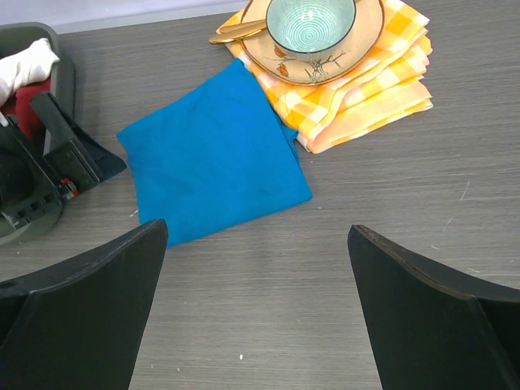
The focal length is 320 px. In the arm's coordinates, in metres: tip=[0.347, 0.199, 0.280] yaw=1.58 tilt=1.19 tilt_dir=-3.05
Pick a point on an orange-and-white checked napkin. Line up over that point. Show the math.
Orange-and-white checked napkin: at (370, 86)
Going straight down, the gripper lands at: (297, 271)
Gap right in the picture ≈ 0.103 m
Gap up in the picture ≈ 0.235 m
Picture right, in the arm's axes = (cos(yaw), sin(yaw)) = (cos(1.58), sin(1.58)) = (-0.009, 1.000)
Picture up, in the arm's axes = (-sin(yaw), cos(yaw)) = (-1.000, -0.009)
Move = gap right × picture right + gap up × picture up = 0.103 × (-0.009, 1.000) + 0.235 × (-1.000, -0.009) = (-0.236, 0.101) m
Target = tip + move = (0.347, 0.199) + (-0.236, 0.101) = (0.111, 0.300) m
Length of the move = √((-0.236)² + 0.101²) = 0.257 m
Already lined up (within 0.02 m)? 0.257 ≥ 0.02, so no
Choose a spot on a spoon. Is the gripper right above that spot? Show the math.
Spoon: at (236, 31)
Going straight down, the gripper lands at: (297, 271)
Gap right in the picture ≈ -0.078 m
Gap up in the picture ≈ 0.336 m
Picture right, in the arm's axes = (cos(yaw), sin(yaw)) = (cos(1.58), sin(1.58)) = (-0.009, 1.000)
Picture up, in the arm's axes = (-sin(yaw), cos(yaw)) = (-1.000, -0.009)
Move = gap right × picture right + gap up × picture up = -0.078 × (-0.009, 1.000) + 0.336 × (-1.000, -0.009) = (-0.335, -0.081) m
Target = tip + move = (0.347, 0.199) + (-0.335, -0.081) = (0.012, 0.118) m
Length of the move = √((-0.335)² + (-0.081)²) = 0.345 m
Lined up (within 0.02 m)? 0.345 ≥ 0.02, so no
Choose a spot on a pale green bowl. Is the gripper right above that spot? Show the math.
Pale green bowl: at (311, 20)
Going straight down, the gripper lands at: (297, 271)
Gap right in the picture ≈ 0.031 m
Gap up in the picture ≈ 0.313 m
Picture right, in the arm's axes = (cos(yaw), sin(yaw)) = (cos(1.58), sin(1.58)) = (-0.009, 1.000)
Picture up, in the arm's axes = (-sin(yaw), cos(yaw)) = (-1.000, -0.009)
Move = gap right × picture right + gap up × picture up = 0.031 × (-0.009, 1.000) + 0.313 × (-1.000, -0.009) = (-0.313, 0.028) m
Target = tip + move = (0.347, 0.199) + (-0.313, 0.028) = (0.034, 0.227) m
Length of the move = √((-0.313)² + 0.028²) = 0.314 m
Lined up (within 0.02 m)? 0.314 ≥ 0.02, so no
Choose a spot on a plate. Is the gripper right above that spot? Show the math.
Plate: at (357, 45)
Going straight down, the gripper lands at: (297, 271)
Gap right in the picture ≈ 0.091 m
Gap up in the picture ≈ 0.292 m
Picture right, in the arm's axes = (cos(yaw), sin(yaw)) = (cos(1.58), sin(1.58)) = (-0.009, 1.000)
Picture up, in the arm's axes = (-sin(yaw), cos(yaw)) = (-1.000, -0.009)
Move = gap right × picture right + gap up × picture up = 0.091 × (-0.009, 1.000) + 0.292 × (-1.000, -0.009) = (-0.293, 0.088) m
Target = tip + move = (0.347, 0.199) + (-0.293, 0.088) = (0.054, 0.287) m
Length of the move = √((-0.293)² + 0.088²) = 0.306 m
Lined up (within 0.02 m)? 0.306 ≥ 0.02, so no
